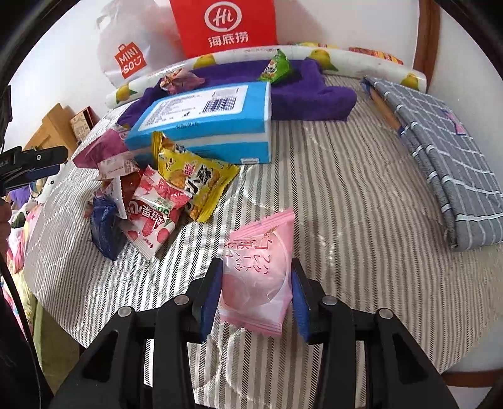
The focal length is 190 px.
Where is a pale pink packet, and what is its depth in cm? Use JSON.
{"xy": [255, 297], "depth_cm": 9.8}
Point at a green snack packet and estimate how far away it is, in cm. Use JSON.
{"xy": [278, 68], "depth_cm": 27.0}
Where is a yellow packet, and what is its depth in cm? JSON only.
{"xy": [205, 178], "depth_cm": 16.0}
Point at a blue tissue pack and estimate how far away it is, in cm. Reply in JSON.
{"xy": [224, 122], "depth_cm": 15.0}
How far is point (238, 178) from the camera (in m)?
0.185
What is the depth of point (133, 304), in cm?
13.0
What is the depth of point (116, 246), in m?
0.160
